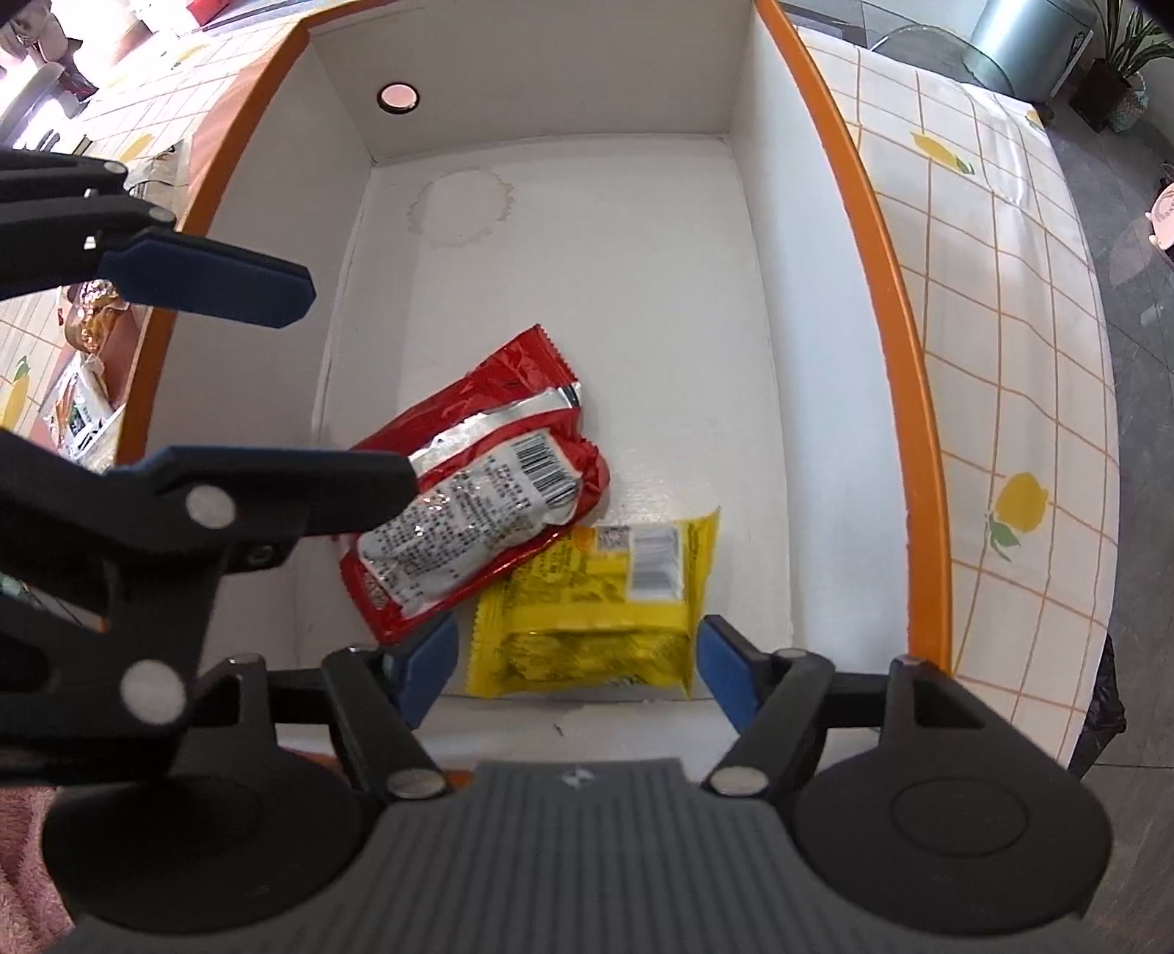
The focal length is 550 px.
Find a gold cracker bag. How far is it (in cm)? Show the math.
Location: (609, 604)
Edges: (478, 607), (704, 602)
Span in pixels = sqrt((704 - 478)^2 + (607 - 602)^2) = 226 px
Actual span: about 8.2 cm
Depth = focal length * actual span / span in pixels = 550 * 8.2 / 226 = 20.0 cm
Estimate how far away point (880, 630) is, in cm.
11.8
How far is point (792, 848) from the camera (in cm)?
4.2
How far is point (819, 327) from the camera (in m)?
0.166
